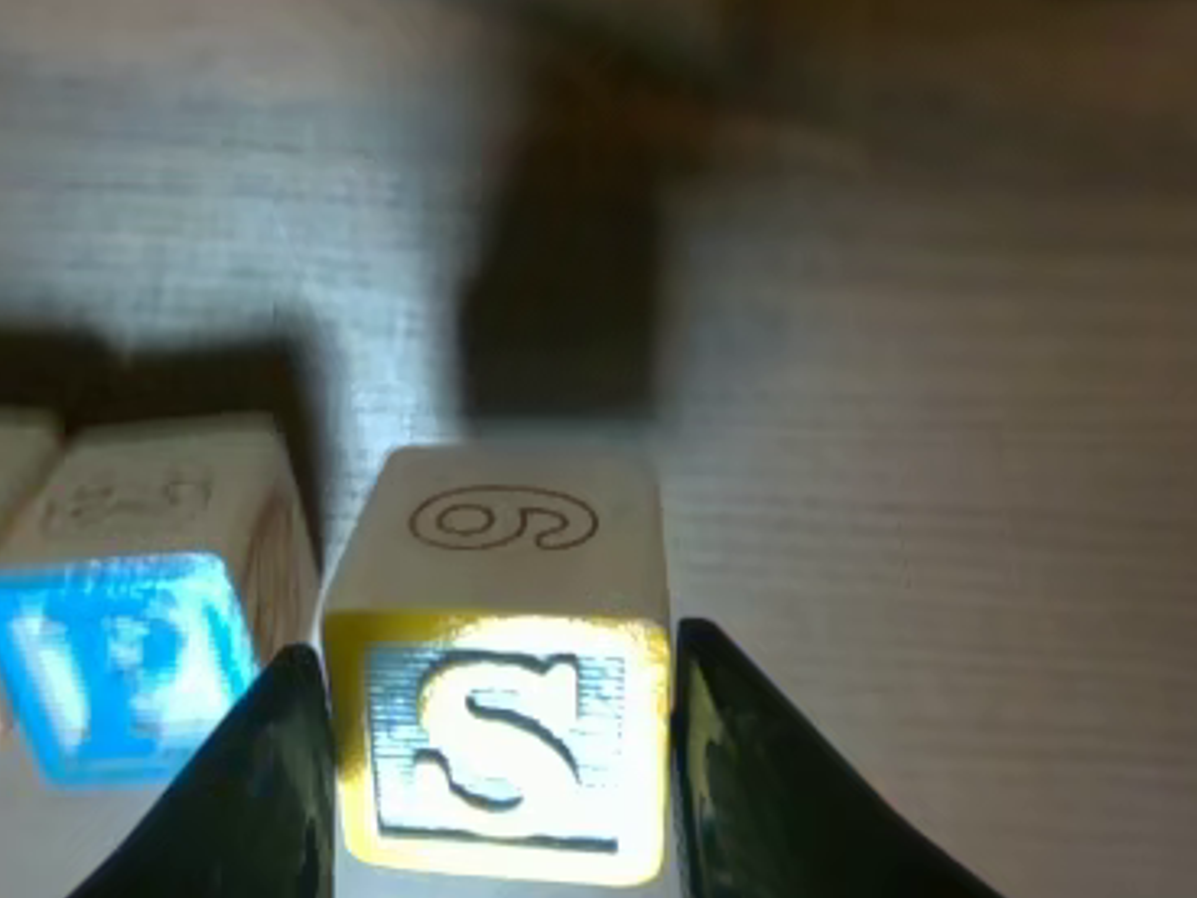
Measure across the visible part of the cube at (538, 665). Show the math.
Physical size ~ 2.9 cm
Opposite edges: (330, 665), (668, 665)
Size in the image = 668 - 330 = 338 px
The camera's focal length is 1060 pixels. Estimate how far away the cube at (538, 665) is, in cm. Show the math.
Distance from the camera = focal length * physical size / size in the image = 1060 * 2.9 / 338 = 9.1 cm
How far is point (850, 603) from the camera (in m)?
0.147
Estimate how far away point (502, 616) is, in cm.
8.8
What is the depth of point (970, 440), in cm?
13.5
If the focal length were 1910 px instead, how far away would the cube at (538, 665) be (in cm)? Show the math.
Distance from the camera = focal length * physical size / size in the image = 1910 * 2.9 / 338 = 16.4 cm
